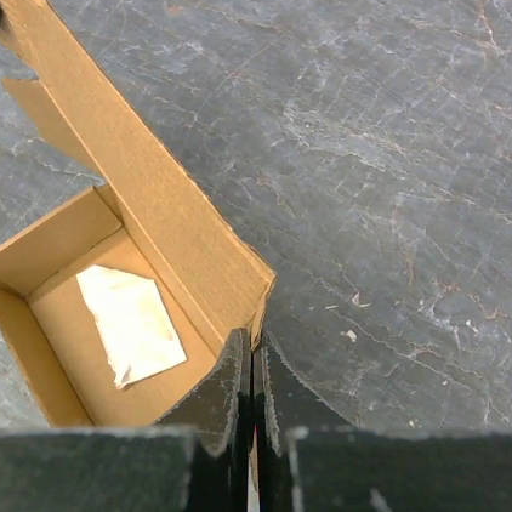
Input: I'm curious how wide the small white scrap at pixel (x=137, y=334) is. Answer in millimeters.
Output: roughly 47 mm
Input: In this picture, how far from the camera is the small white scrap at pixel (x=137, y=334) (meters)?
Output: roughly 0.318 m
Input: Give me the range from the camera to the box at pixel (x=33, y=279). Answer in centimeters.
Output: roughly 33.3 cm
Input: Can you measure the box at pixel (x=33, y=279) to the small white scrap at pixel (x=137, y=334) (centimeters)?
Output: roughly 8.7 cm
